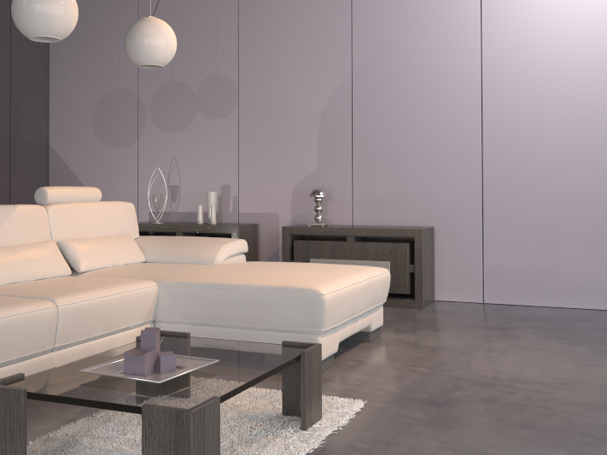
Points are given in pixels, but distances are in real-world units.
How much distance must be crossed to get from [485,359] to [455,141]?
2.22 m

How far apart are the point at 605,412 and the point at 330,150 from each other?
3.44 meters

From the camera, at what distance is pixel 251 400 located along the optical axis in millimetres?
3007

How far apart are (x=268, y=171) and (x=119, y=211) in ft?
6.01

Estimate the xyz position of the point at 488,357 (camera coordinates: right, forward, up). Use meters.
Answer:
(0.92, 3.83, -0.64)

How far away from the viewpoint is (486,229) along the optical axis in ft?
18.1

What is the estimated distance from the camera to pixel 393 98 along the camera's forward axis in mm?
5731

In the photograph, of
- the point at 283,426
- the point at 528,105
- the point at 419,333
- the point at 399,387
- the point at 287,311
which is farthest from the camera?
the point at 528,105

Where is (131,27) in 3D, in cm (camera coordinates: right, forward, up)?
(-99, 428, 115)

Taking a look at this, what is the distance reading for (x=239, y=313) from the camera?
142 inches

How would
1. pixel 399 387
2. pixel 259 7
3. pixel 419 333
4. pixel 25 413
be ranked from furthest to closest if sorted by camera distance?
pixel 259 7 > pixel 419 333 > pixel 399 387 > pixel 25 413

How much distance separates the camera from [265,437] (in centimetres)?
261

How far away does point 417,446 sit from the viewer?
253 cm

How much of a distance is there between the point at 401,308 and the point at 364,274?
4.70 feet

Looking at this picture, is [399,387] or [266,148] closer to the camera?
[399,387]

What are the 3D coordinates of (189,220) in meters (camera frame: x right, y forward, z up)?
(-0.97, 6.47, 0.06)

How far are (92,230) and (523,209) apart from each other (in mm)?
2984

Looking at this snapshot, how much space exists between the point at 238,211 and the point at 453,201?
5.90ft

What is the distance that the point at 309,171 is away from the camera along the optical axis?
6.03 metres

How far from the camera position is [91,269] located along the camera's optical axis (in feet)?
13.3

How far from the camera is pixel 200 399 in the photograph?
209cm

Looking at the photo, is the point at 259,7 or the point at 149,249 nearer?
the point at 149,249

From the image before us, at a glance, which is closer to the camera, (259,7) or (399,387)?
(399,387)
